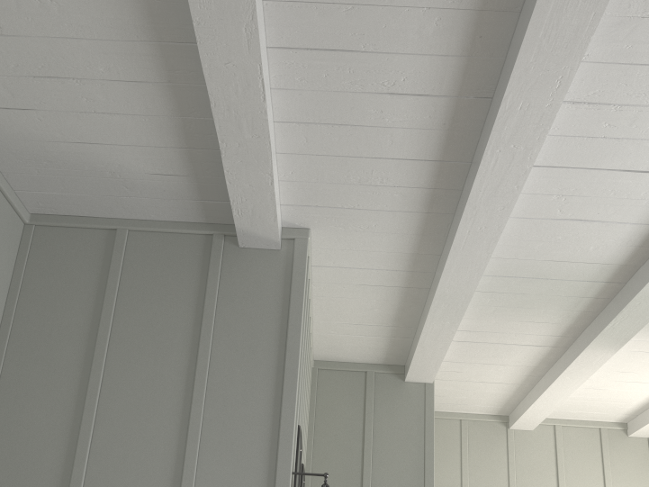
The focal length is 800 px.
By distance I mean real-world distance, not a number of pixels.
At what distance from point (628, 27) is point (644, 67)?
182mm

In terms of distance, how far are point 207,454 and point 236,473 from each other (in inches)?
5.0

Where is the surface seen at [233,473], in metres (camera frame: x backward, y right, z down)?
(-2.85, -0.33, 0.83)

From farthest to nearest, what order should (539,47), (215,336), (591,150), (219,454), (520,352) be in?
(520,352)
(215,336)
(219,454)
(591,150)
(539,47)

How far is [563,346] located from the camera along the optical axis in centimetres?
437

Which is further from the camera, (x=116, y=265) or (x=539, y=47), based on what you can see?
(x=116, y=265)

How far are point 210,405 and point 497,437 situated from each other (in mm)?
3297

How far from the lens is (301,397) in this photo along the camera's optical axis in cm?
339

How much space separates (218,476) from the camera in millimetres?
2847

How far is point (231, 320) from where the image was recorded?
10.2 feet

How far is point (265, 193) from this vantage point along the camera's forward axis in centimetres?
284

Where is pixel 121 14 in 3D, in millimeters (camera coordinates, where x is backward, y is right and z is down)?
(-2198, -555, -626)

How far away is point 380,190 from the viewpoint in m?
2.97

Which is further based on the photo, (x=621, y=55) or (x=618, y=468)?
(x=618, y=468)

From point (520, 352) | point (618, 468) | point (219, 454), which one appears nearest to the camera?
point (219, 454)

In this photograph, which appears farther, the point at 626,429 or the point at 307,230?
the point at 626,429

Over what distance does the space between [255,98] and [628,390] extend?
145 inches

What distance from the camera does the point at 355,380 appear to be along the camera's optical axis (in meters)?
4.82

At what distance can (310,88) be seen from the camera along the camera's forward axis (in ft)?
8.01

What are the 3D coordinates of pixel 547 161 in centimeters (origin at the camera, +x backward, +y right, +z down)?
(-273, 76, -28)

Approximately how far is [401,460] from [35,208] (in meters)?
2.55

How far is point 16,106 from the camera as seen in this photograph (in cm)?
261

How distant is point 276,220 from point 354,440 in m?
2.10
